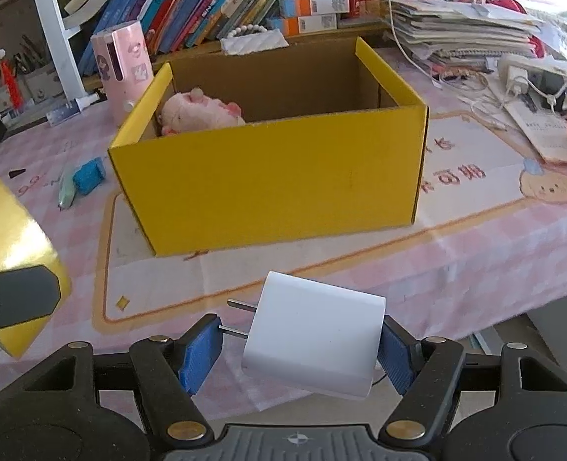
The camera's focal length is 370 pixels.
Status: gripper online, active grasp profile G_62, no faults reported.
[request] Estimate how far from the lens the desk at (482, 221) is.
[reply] It's roughly 32.3 cm from the lens.
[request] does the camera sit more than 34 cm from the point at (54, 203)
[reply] Yes.
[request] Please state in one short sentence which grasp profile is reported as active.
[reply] The active grasp profile is G_62.
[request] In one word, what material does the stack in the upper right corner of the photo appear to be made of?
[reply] Paper
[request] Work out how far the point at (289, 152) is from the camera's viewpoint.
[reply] About 26.6 cm from the camera.
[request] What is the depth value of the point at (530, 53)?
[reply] Roughly 56.2 cm.
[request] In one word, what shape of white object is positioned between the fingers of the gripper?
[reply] Cylinder
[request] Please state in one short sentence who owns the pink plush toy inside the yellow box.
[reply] The photo does not show who owns the plush toy.
